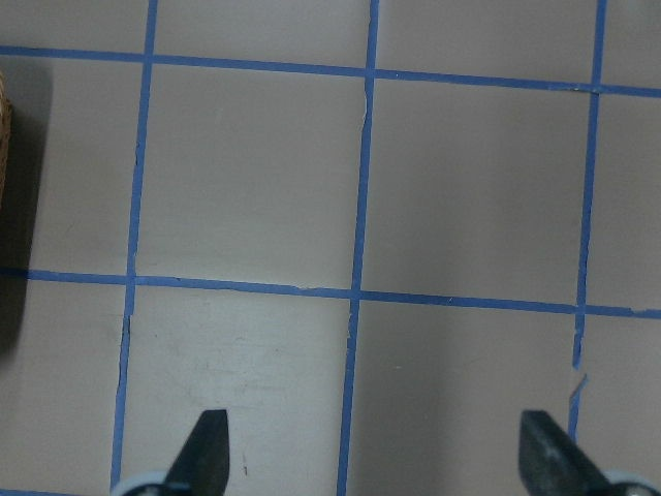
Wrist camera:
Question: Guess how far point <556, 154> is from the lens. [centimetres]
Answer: About 51.6 cm

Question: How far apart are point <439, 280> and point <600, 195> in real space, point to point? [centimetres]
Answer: About 19.6 cm

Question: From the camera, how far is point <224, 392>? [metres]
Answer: About 0.510 m

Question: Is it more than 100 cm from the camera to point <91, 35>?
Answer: No

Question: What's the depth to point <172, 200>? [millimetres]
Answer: About 514 mm

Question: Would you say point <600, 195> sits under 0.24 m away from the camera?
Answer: No

